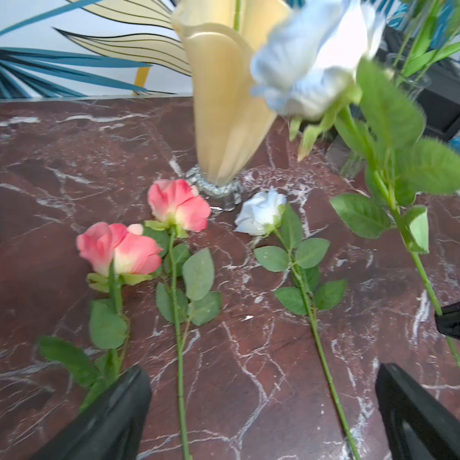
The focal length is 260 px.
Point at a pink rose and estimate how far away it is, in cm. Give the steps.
Pixel: (180, 208)
Endpoints: (148, 194), (210, 212)
Size in pixels = sqrt((210 - 148)^2 + (212 - 194)^2) = 65 px
Actual size: about 8.0 cm
Depth = focal length * actual size / size in pixels = 260 * 8.0 / 65 = 32.0 cm
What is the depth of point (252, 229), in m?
0.37
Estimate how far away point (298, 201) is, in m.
0.46
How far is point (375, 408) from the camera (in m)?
0.32
